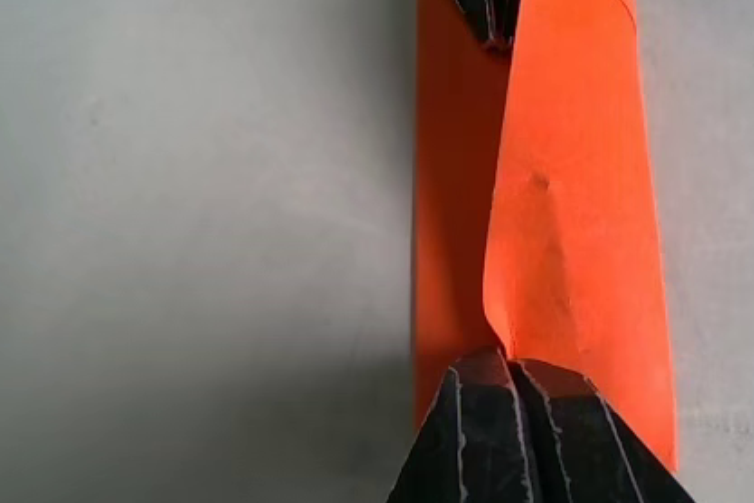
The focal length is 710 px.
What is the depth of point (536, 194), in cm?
11.2
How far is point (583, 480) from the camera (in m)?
0.066
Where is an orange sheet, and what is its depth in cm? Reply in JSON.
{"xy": [537, 237], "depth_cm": 10.9}
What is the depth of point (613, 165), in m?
0.120
